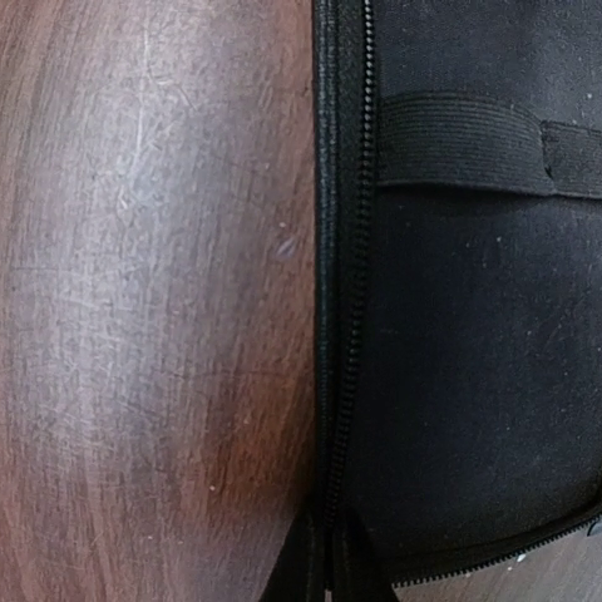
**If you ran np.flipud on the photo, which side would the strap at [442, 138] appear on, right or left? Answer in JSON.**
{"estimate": "right"}

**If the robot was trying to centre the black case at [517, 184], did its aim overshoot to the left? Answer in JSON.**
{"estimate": "yes"}

